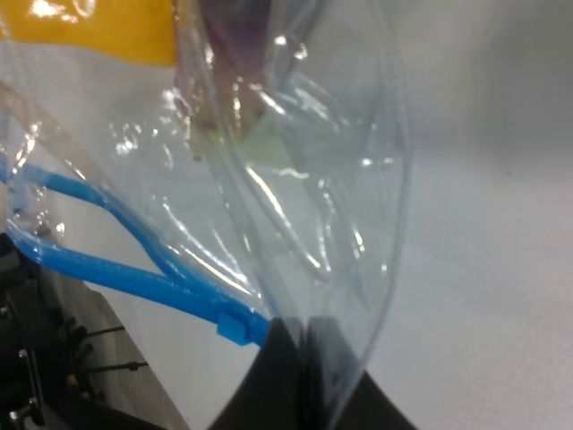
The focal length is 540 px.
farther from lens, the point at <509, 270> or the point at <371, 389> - The point at <509, 270>.
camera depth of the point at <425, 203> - 0.160 metres.
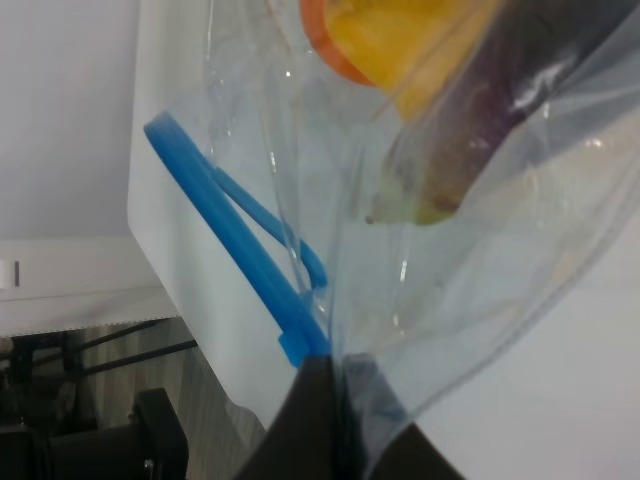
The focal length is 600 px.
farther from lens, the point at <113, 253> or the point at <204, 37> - The point at <113, 253>.
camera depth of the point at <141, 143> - 0.759 metres.
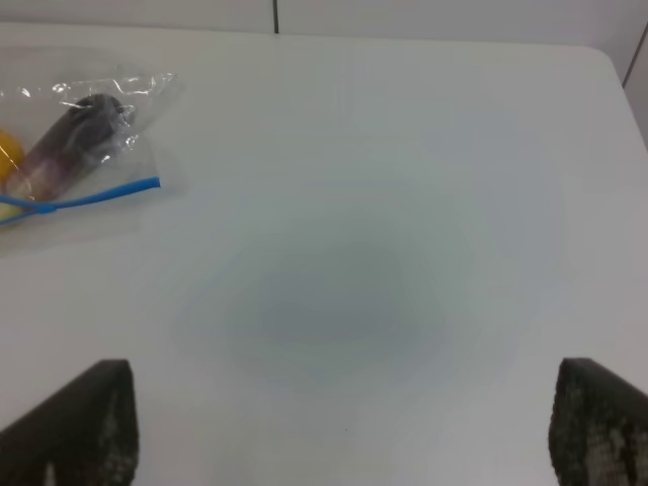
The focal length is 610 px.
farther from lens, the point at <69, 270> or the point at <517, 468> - The point at <69, 270>.
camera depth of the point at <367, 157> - 0.565 metres.
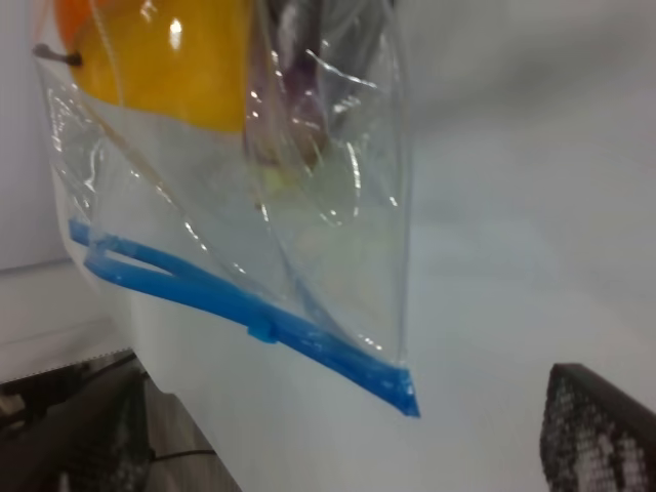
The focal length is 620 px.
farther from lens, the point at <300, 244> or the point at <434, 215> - The point at <300, 244>.
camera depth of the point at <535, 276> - 0.190 metres.
